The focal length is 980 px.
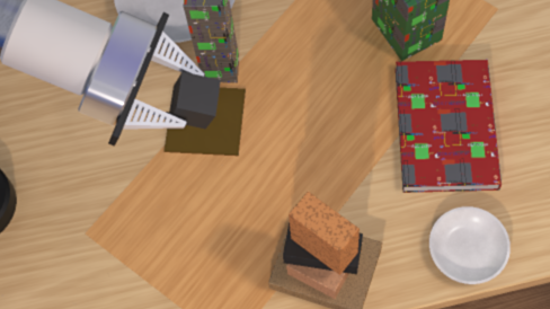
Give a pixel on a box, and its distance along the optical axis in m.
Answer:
[212,27], 1.148 m

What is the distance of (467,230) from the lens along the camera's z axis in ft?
3.839

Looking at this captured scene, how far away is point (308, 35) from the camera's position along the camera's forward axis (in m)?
1.295

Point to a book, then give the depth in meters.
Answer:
[446, 126], 1.210 meters

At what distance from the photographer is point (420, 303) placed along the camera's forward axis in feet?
3.746

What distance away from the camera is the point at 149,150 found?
1241 mm

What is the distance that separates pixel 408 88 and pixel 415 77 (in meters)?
0.019

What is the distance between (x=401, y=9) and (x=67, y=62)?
50.1 cm

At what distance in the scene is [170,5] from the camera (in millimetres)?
1322

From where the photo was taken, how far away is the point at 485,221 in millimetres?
1166

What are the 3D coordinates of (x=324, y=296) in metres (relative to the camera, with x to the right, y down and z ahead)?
(0.056, 0.161, 1.126)

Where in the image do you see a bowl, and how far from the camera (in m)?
(469, 245), 1.163 m

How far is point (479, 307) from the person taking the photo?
74.98 inches

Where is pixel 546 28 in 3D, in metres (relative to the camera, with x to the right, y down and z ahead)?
(0.360, -0.167, 1.281)

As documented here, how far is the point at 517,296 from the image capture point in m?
1.909
